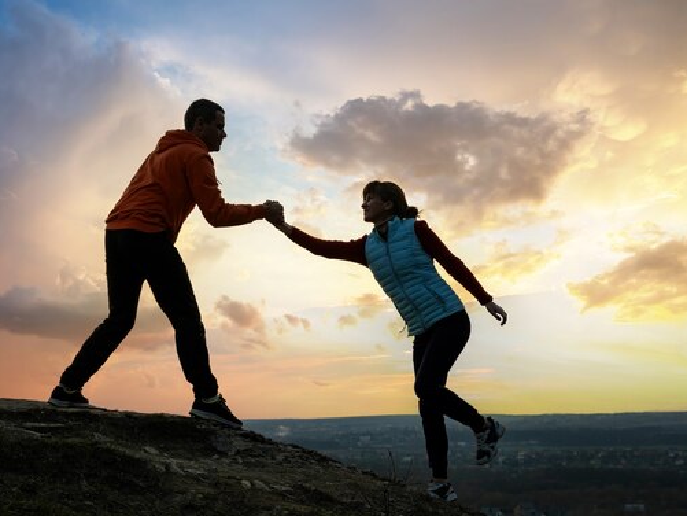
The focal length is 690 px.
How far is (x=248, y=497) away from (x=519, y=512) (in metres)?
81.4

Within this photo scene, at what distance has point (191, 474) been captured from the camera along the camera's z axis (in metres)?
4.49

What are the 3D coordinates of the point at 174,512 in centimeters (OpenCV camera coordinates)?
(-93, 141, 378)

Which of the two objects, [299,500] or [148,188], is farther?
[148,188]

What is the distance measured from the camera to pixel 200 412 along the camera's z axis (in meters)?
6.07

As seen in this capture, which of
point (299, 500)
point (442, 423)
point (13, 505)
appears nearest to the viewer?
point (13, 505)

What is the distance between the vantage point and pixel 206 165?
5711 millimetres

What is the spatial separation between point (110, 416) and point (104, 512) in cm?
233

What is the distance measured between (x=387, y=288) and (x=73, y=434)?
265 cm

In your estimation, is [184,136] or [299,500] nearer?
[299,500]

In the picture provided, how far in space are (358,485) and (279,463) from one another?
729 millimetres

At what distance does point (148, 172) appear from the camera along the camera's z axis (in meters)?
5.82

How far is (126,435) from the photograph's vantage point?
5402 mm

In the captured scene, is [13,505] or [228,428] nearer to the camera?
[13,505]

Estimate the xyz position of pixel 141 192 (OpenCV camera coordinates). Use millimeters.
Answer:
(-1682, -544, 5707)

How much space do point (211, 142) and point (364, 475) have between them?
3203mm

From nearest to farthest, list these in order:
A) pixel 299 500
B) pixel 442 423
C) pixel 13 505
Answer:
pixel 13 505, pixel 299 500, pixel 442 423

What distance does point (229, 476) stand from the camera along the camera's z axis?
4.64 meters

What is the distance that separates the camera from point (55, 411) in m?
5.66

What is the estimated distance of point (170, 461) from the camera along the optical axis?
470cm

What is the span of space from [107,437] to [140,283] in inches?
51.5

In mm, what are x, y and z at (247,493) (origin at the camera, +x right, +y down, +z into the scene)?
(-604, 1480, 4309)

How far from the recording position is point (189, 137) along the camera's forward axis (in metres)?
5.93
